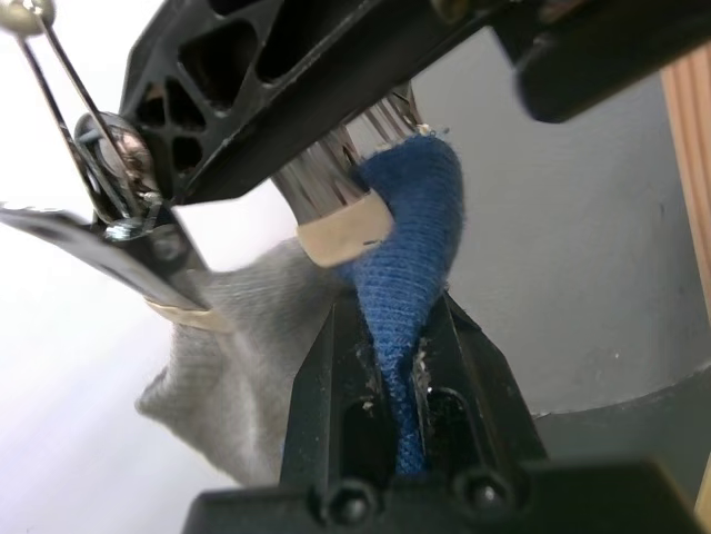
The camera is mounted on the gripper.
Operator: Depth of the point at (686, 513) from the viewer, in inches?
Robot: 1.8 in.
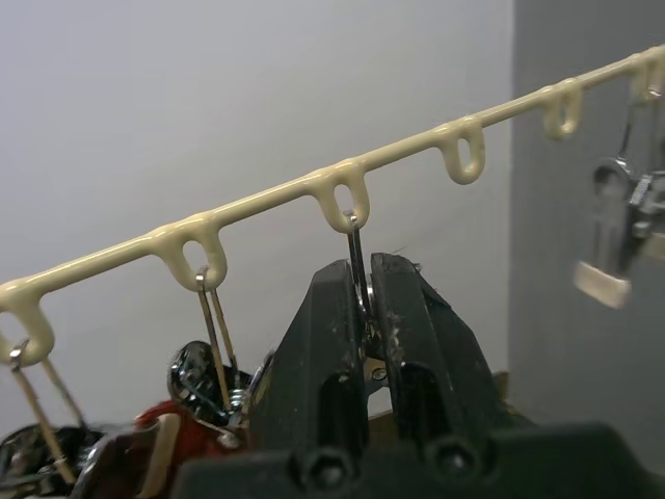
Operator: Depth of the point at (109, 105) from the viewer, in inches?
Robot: 23.9 in.
